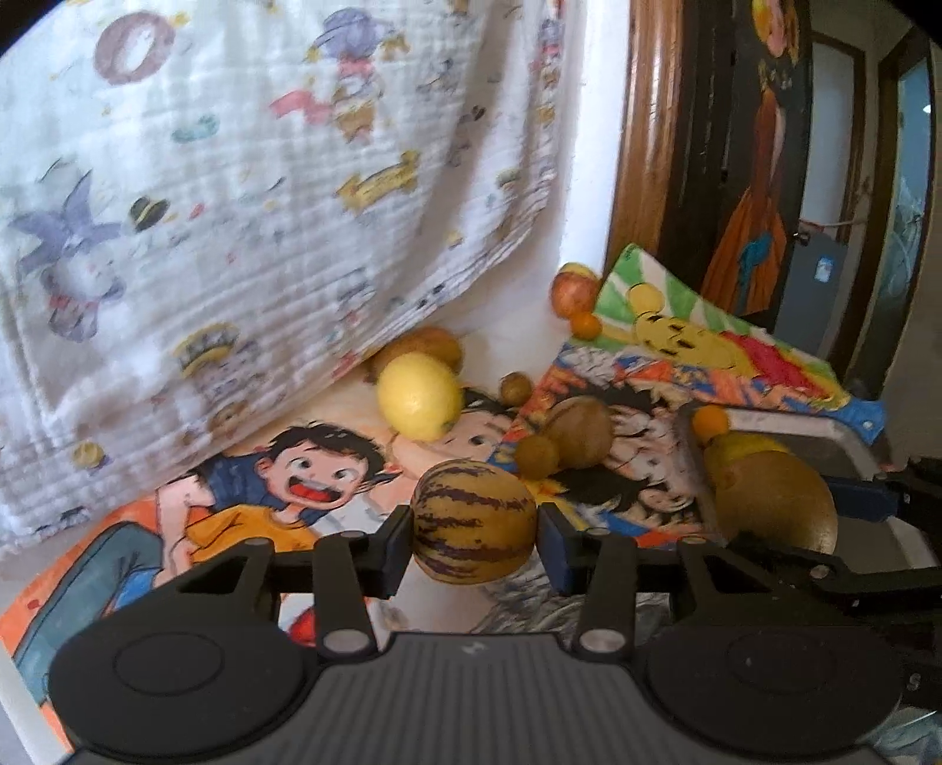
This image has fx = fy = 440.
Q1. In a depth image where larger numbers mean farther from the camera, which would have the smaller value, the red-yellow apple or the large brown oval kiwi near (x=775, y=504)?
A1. the large brown oval kiwi

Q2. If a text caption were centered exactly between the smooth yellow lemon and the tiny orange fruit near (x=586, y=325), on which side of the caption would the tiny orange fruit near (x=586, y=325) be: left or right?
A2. right

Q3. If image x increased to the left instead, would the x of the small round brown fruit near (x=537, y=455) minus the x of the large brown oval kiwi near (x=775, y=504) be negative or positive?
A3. positive

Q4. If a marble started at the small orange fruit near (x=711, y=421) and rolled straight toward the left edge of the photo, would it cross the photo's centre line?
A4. yes

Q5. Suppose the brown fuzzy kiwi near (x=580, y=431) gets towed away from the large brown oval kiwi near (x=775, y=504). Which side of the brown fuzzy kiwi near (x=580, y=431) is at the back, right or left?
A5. right

